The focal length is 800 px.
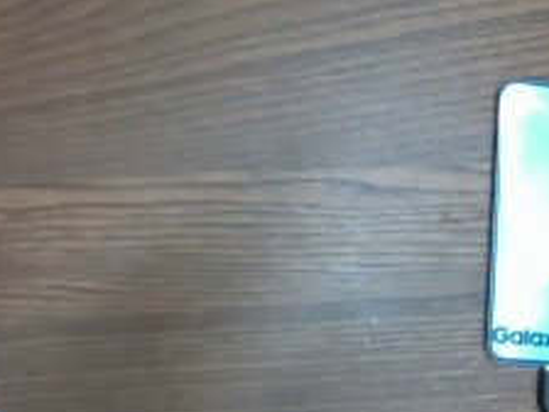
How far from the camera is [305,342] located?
0.44 m

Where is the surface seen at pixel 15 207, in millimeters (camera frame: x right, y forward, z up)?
(-134, 443, 1)

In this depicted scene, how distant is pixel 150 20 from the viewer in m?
0.46

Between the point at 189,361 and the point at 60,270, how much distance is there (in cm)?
8.3

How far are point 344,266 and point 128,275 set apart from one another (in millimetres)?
114

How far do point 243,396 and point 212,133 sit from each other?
14.1cm

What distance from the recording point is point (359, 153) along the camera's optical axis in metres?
0.45

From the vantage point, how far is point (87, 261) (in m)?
0.44

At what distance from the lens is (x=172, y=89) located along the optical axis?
0.45 m

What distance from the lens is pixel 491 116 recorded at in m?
0.45

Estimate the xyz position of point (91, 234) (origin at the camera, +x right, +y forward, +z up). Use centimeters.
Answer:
(-9.5, 44.2, -1.4)

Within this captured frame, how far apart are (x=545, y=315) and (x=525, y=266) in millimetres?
29

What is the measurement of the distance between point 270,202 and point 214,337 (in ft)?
0.25

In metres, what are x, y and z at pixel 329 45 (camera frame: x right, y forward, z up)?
(0.032, 0.454, 0.093)

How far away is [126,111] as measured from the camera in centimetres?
44.9

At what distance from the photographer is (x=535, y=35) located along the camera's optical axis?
17.97 inches

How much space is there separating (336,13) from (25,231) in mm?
207

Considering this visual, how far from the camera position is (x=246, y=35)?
0.45 meters
